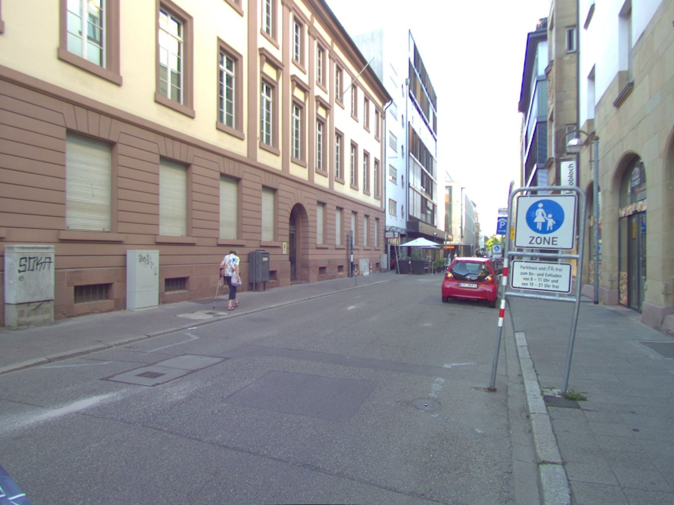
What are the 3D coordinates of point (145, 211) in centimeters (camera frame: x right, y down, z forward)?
(-500, -104, 1075)

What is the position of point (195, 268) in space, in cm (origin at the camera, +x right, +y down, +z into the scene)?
(-428, 46, 1249)

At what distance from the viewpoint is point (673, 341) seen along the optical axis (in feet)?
22.7

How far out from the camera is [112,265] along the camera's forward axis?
32.1 feet

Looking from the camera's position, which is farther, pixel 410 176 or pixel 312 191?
pixel 410 176

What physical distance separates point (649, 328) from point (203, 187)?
1153 centimetres

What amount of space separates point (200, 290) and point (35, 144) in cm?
594

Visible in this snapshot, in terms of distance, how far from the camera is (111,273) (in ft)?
31.8

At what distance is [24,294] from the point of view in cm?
755

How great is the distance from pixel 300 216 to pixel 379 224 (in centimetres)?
1340

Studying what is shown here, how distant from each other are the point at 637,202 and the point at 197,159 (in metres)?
12.3

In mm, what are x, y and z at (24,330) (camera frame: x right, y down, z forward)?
(-5747, 1388, 7443)

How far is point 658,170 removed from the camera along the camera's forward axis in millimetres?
8276

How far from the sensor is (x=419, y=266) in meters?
30.5

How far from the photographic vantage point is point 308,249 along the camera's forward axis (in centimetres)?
2049

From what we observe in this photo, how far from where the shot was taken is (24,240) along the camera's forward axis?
791cm

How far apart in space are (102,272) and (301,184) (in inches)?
449

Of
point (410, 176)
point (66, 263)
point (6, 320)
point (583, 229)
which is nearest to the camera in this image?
point (583, 229)

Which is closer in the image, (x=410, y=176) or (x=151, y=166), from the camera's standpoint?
(x=151, y=166)

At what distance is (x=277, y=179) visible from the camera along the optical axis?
17388mm

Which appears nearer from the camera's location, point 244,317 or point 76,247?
point 76,247

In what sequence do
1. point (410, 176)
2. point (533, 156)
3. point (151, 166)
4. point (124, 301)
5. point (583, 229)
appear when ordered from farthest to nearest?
1. point (410, 176)
2. point (533, 156)
3. point (151, 166)
4. point (124, 301)
5. point (583, 229)

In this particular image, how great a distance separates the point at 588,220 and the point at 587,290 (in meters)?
0.72
